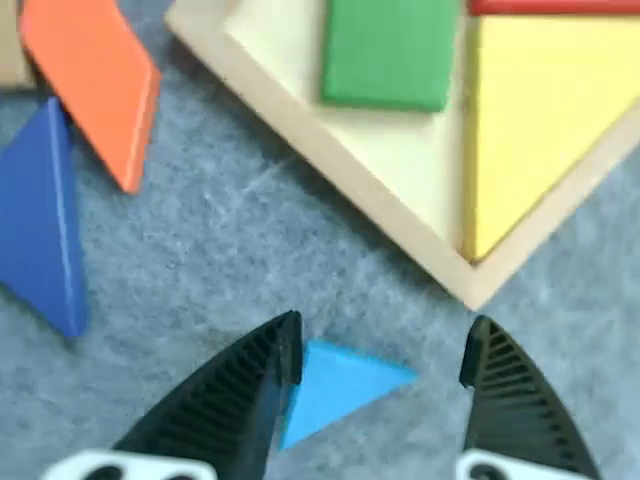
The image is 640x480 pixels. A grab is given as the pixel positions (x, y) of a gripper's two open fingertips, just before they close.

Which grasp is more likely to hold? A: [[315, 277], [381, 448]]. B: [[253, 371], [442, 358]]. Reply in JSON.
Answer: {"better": "A", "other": "slips"}

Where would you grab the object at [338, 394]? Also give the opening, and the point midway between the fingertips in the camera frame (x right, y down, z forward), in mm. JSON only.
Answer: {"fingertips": [[300, 302], [364, 435]], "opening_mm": 46, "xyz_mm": [1, 40, 138]}

